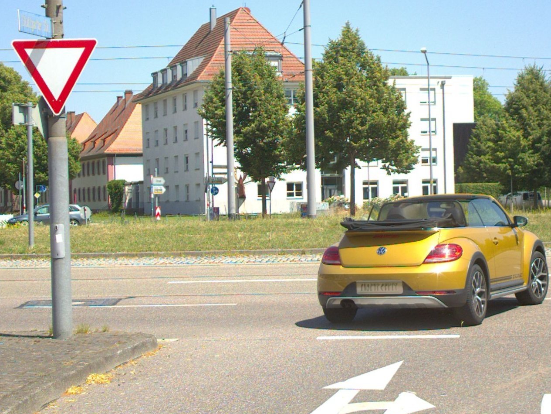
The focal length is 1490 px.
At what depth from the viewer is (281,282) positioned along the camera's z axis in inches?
909

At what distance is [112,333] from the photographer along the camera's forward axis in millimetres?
15066

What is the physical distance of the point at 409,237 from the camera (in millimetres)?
15928

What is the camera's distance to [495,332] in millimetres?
15647

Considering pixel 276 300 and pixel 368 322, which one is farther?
pixel 276 300

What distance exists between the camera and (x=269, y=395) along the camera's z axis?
11037mm

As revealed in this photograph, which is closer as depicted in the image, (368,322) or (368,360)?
(368,360)

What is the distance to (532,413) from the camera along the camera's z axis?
9997mm

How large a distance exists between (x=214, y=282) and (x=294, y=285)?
1.56m

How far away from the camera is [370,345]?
1474 cm

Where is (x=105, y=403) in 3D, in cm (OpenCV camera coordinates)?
(-123, 141, 1079)

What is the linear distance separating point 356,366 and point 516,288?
5.05 metres

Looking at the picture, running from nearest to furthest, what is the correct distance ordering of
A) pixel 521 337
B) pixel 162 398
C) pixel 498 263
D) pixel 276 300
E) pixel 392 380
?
1. pixel 162 398
2. pixel 392 380
3. pixel 521 337
4. pixel 498 263
5. pixel 276 300

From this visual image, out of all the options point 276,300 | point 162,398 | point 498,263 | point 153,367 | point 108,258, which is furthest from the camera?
point 108,258

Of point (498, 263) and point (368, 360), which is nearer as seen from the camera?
point (368, 360)

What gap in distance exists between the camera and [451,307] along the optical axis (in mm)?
15691

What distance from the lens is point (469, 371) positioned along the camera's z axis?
40.7 ft

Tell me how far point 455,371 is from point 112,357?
2.91m

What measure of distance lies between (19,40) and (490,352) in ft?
17.5

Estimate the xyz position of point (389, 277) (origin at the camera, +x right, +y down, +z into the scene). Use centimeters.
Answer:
(120, 73, 1568)

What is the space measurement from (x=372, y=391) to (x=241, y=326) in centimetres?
557

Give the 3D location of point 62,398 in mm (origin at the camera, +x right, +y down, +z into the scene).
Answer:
(-1554, 1393, 10917)

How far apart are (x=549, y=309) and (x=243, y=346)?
4.91 m
